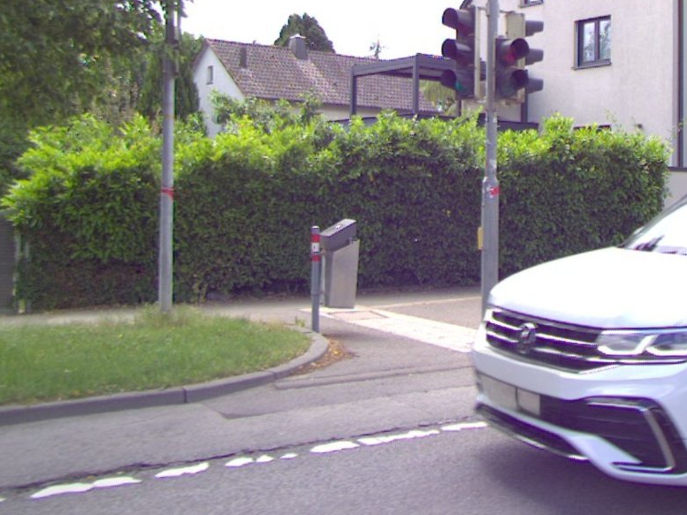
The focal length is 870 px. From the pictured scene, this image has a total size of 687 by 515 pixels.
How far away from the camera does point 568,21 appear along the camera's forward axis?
2205 centimetres

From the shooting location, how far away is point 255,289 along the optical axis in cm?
1418

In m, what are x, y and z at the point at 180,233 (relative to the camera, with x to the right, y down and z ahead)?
(-2.50, -0.39, 13.96)

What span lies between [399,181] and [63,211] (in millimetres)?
5144

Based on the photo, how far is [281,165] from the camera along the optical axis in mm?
13735

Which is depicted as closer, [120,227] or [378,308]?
[378,308]

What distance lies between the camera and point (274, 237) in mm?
14064

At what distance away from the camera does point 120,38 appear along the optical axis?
27.0ft

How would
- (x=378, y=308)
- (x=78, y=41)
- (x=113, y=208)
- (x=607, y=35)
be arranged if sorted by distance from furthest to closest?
(x=607, y=35) → (x=113, y=208) → (x=378, y=308) → (x=78, y=41)

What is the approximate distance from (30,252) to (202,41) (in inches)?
1111

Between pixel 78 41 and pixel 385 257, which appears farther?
pixel 385 257

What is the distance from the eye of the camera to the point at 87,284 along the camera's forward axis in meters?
14.3

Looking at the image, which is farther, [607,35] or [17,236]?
[607,35]

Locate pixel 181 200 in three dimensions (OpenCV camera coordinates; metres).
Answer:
(-2.46, -0.86, 13.74)

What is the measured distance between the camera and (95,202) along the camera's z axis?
1365 centimetres

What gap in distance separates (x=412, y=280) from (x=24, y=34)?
793cm

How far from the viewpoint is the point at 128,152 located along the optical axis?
1371 cm

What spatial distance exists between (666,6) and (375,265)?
10.5 metres

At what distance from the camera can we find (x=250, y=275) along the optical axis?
46.6 feet

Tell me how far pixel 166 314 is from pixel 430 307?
312cm

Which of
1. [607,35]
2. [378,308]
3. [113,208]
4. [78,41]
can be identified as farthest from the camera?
[607,35]

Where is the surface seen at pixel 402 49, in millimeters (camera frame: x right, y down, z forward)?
(1475, -4982, 21344)

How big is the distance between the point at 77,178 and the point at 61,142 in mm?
1245
